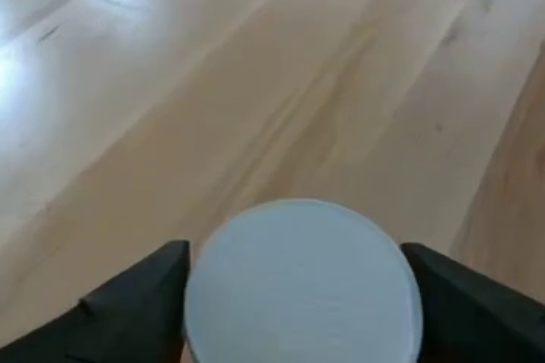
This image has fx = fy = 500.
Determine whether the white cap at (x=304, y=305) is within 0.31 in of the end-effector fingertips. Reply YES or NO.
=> NO
